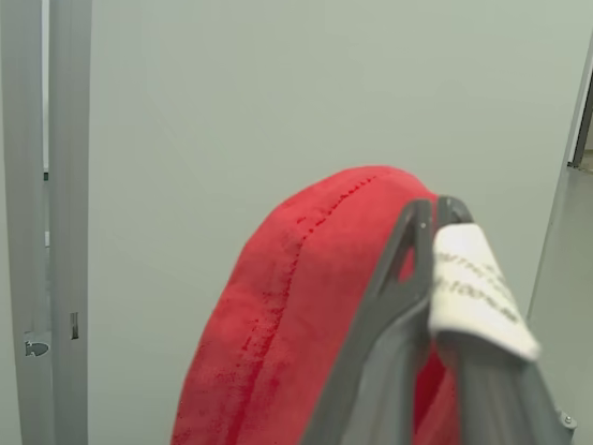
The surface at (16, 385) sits 0.646 m from the camera.
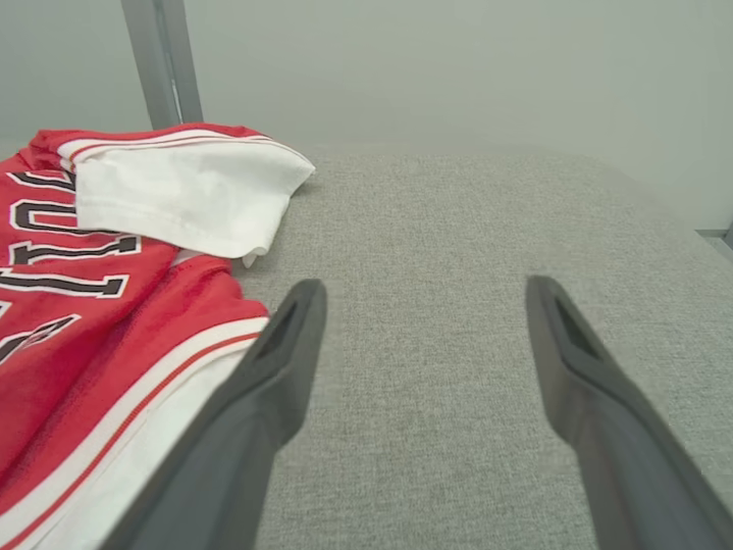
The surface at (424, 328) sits 0.260 m from the camera.
